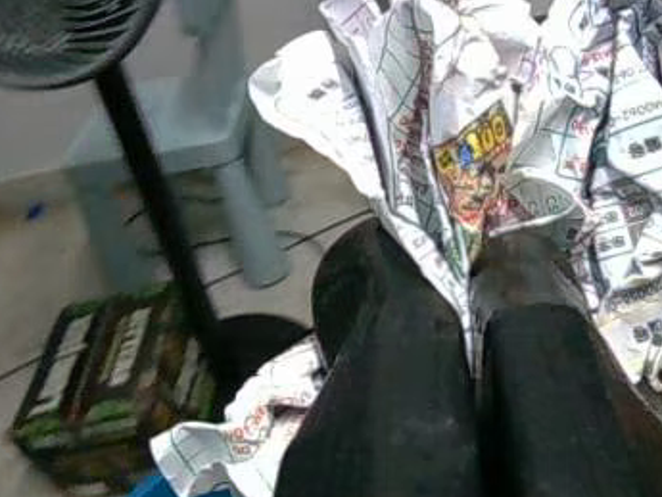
<question>What is the distance between the camera and the crumpled printed paper at (522, 137)? Roughly is fine.</question>
<answer>10 cm.</answer>
<question>Distance of pixel (532, 123) from camera < 6.6 cm? (Y/N)</question>
<answer>N.</answer>
<question>How much distance separates the camera from pixel (503, 340)? Roughly is fine.</question>
<answer>7 cm.</answer>
